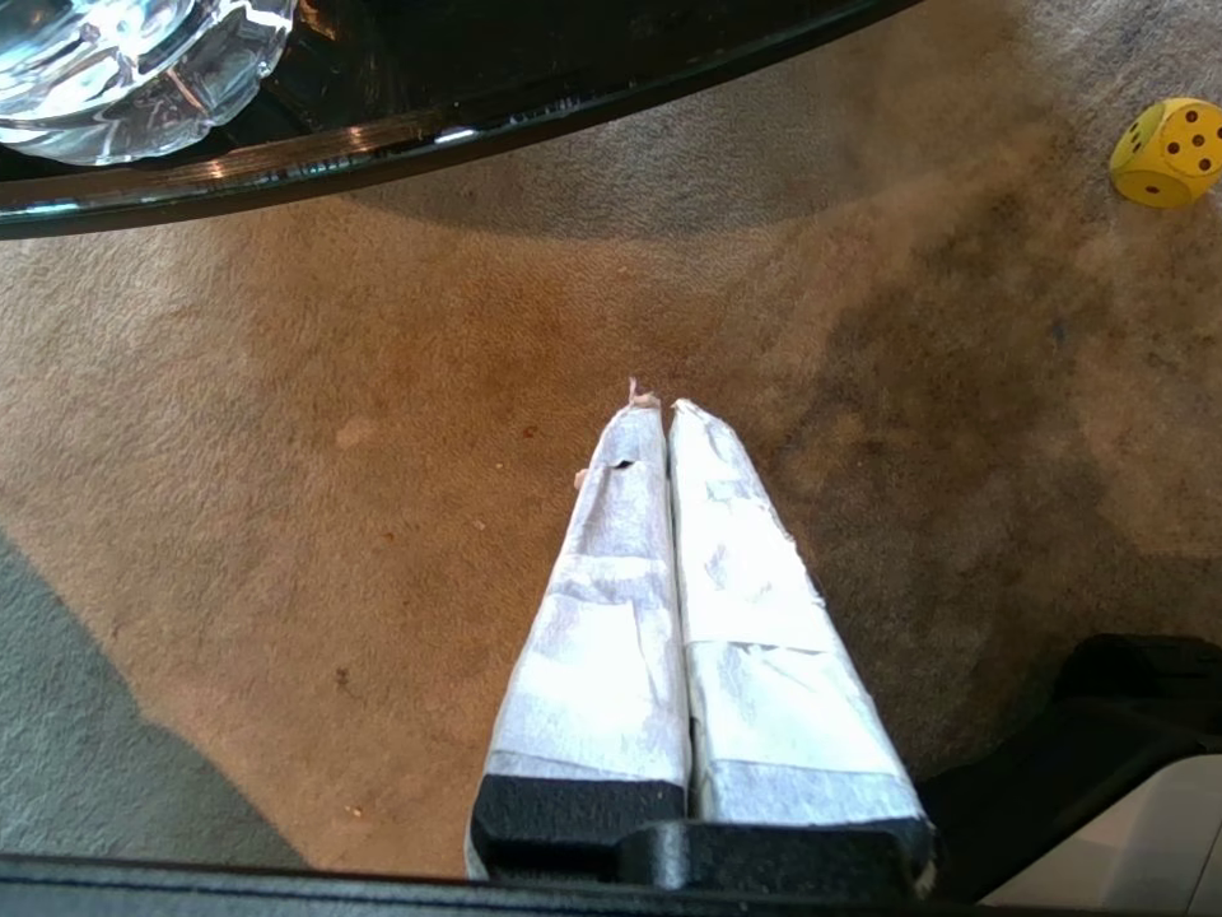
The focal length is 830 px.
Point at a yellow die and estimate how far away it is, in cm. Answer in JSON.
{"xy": [1175, 148], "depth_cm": 52.7}
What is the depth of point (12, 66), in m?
0.114
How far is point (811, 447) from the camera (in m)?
0.589
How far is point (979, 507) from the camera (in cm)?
58.8
